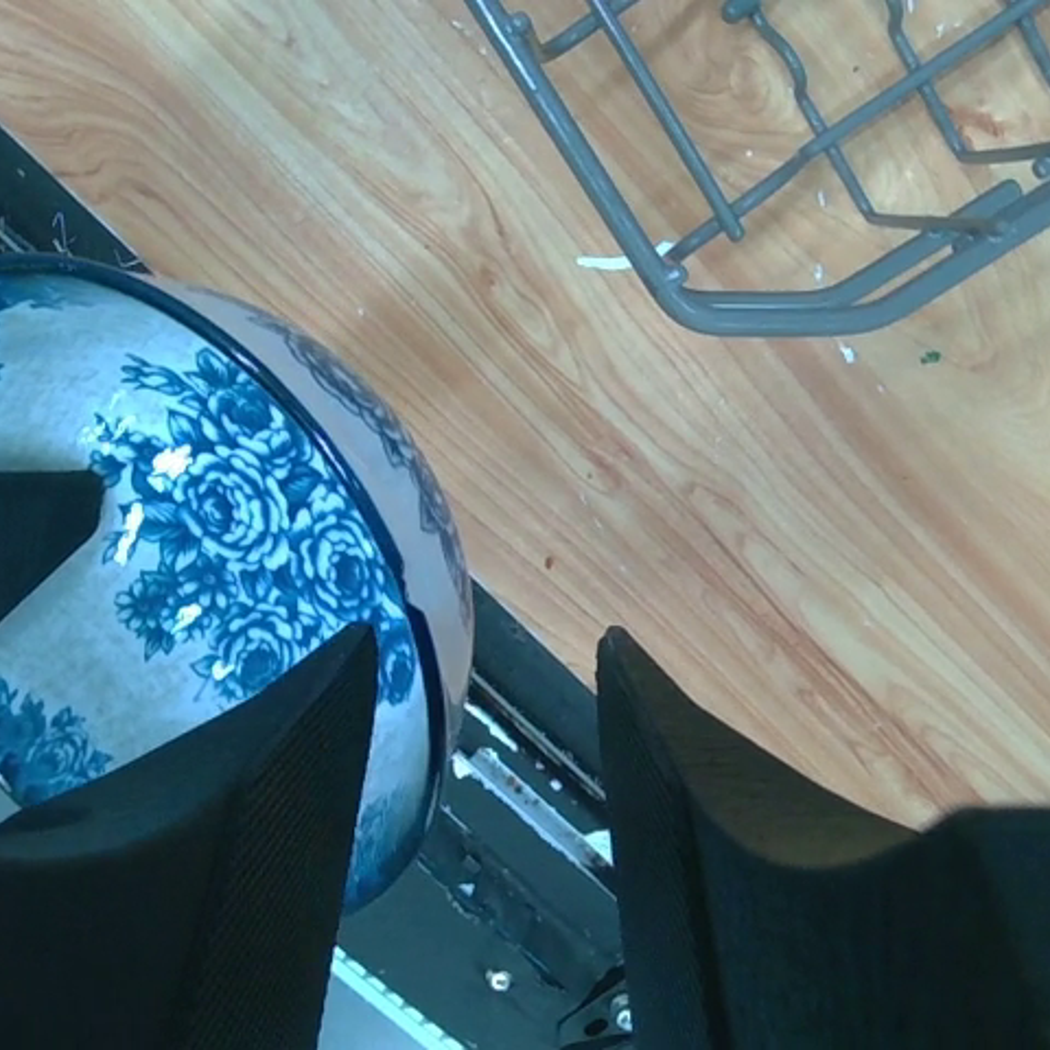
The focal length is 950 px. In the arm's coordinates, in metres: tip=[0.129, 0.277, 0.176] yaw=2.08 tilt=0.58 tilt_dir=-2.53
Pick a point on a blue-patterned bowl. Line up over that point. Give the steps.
Blue-patterned bowl: at (55, 362)
Going straight down, the gripper lands at: (540, 437)
Error right in the image ≈ -0.076 m
Error up in the image ≈ 0.042 m
Image right, in the arm's axes = (cos(yaw), sin(yaw)) = (cos(2.08), sin(2.08)) = (-0.487, 0.873)
Image up, in the arm's axes = (-sin(yaw), cos(yaw)) = (-0.873, -0.487)
Move = error right * image right + error up * image up = -0.076 * (-0.487, 0.873) + 0.042 * (-0.873, -0.487) = (0.000, -0.087) m
Target = tip + move = (0.129, 0.277) + (0.000, -0.087) = (0.129, 0.190) m
Length of the move = sqrt(0.000^2 + (-0.087)^2) = 0.087 m
Lined up before moving (within 0.02 m)? 0.087 >= 0.02, so no
